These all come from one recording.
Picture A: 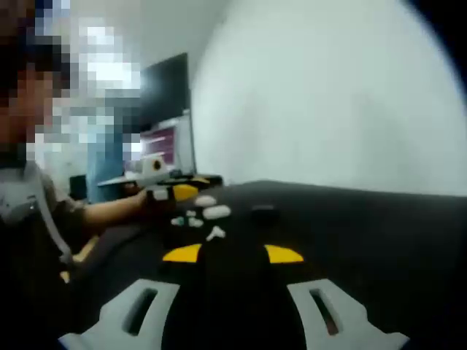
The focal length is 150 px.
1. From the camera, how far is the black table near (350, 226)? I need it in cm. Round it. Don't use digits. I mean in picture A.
Nineteen centimetres.
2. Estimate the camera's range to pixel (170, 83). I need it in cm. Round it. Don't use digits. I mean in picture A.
Sixty-six centimetres.
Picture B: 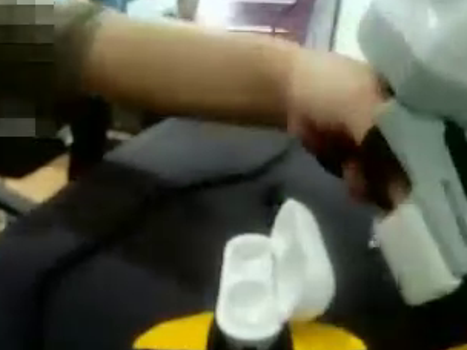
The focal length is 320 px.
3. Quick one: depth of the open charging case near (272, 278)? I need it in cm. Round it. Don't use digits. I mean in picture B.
Ten centimetres.
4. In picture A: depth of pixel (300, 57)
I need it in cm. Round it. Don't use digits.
Forty-six centimetres.
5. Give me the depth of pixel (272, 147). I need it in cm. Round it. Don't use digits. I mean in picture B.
Forty-six centimetres.
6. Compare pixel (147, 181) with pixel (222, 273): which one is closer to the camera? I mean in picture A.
Pixel (222, 273).
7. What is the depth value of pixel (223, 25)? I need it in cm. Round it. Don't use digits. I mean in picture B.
Eighty-six centimetres.
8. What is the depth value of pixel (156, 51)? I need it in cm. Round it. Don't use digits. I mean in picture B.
Twenty-one centimetres.
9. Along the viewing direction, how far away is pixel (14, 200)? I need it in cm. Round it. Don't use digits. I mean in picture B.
Forty-three centimetres.
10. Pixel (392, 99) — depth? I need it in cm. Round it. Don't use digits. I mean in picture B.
Eleven centimetres.
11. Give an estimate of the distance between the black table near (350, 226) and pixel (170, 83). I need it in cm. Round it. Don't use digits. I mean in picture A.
Ninety centimetres.
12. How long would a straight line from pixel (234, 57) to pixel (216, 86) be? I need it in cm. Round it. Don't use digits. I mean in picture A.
Forty centimetres.
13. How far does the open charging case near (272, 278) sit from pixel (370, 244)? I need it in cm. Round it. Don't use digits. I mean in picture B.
Fourteen centimetres.
